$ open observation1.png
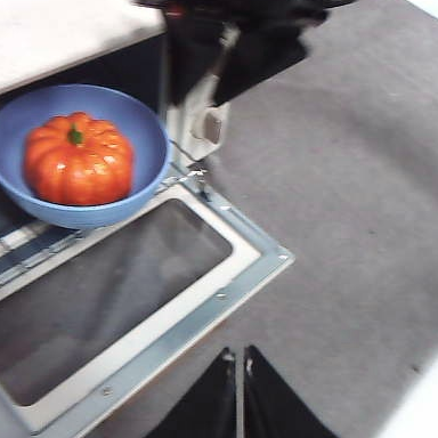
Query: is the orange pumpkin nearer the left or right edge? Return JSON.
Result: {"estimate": "left"}
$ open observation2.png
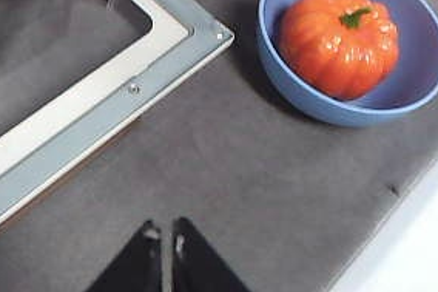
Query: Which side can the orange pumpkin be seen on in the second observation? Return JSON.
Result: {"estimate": "right"}
